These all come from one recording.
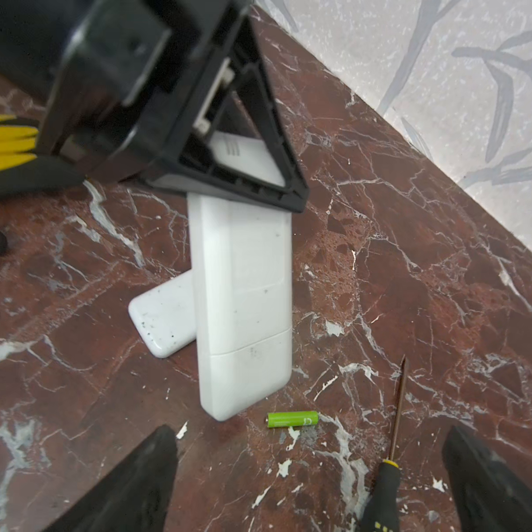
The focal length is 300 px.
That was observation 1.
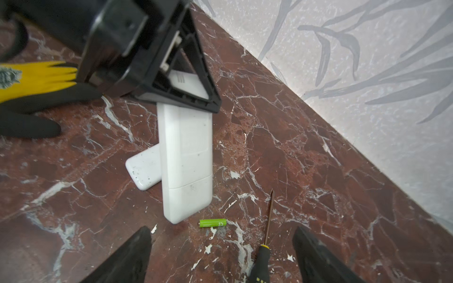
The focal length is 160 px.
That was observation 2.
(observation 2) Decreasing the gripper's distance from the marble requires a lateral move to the left.
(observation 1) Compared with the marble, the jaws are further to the right in the image.
